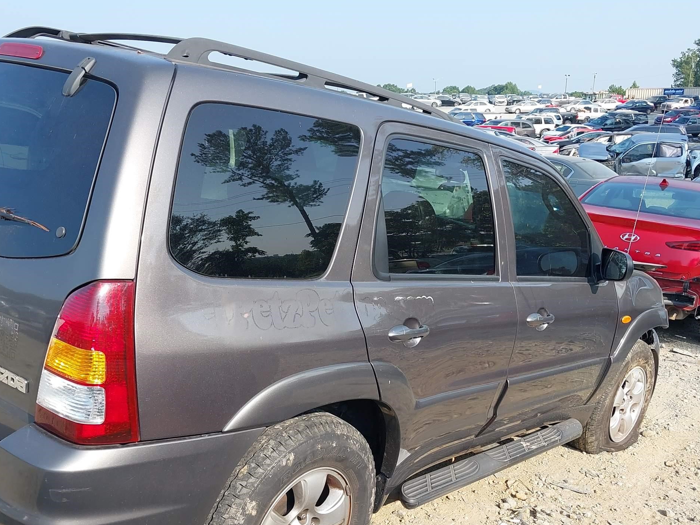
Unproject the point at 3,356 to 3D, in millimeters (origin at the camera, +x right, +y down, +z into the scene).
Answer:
(-1017, 275, 2103)

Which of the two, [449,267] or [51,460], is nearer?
[51,460]

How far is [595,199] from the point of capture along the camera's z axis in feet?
27.0

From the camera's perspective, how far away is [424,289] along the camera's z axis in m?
2.85

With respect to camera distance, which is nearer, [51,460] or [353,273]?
[51,460]

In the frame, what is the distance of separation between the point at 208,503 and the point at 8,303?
838 millimetres

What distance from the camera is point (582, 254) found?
152 inches

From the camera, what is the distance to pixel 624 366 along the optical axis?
14.3 feet

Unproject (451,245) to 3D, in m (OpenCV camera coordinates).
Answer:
(0.42, -0.07, 3.08)

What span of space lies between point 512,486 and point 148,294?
2.77 metres

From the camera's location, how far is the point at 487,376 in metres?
3.23

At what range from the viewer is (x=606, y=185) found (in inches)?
334

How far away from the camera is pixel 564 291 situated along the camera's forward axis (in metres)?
3.64

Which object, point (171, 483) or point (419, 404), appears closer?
point (171, 483)

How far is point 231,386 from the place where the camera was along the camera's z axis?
7.15ft

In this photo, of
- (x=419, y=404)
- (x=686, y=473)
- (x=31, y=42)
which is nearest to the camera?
(x=31, y=42)

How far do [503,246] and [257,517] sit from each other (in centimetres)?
168

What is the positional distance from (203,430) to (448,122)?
70.8 inches

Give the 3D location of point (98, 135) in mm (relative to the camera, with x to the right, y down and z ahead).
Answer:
(-724, -365, 2097)

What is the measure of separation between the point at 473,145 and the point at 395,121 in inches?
21.6

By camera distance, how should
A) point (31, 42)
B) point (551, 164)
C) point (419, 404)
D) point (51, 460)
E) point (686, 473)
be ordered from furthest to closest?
point (686, 473) → point (551, 164) → point (419, 404) → point (31, 42) → point (51, 460)

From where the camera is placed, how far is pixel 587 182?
11663mm

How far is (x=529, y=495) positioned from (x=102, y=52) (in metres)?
3.12
